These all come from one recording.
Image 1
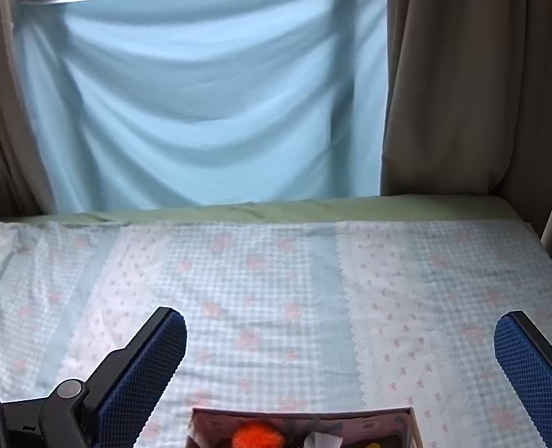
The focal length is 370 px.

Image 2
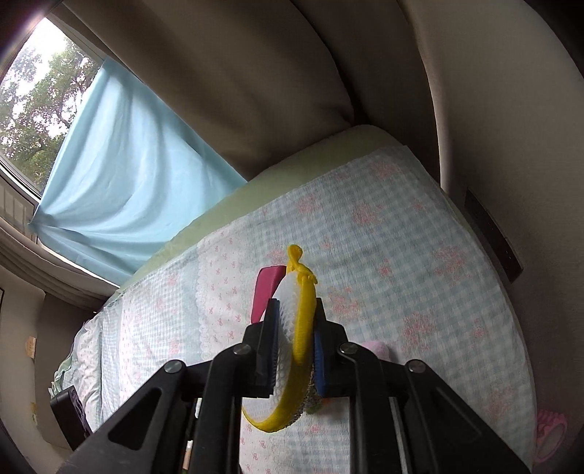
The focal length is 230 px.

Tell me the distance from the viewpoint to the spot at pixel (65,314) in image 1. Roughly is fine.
763 mm
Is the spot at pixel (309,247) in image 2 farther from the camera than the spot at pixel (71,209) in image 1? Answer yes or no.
no
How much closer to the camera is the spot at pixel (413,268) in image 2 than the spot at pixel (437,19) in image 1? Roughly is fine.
428 mm
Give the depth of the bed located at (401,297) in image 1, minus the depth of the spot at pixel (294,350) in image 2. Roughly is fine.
643 mm
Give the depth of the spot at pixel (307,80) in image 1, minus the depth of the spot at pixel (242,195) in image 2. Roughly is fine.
477 mm
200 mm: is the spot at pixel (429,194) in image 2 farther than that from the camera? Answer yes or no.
yes
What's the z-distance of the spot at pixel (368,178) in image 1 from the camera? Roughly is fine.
1226 mm
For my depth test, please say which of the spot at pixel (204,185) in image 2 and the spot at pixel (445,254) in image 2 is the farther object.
the spot at pixel (204,185) in image 2
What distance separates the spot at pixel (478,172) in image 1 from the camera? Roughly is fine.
927 mm
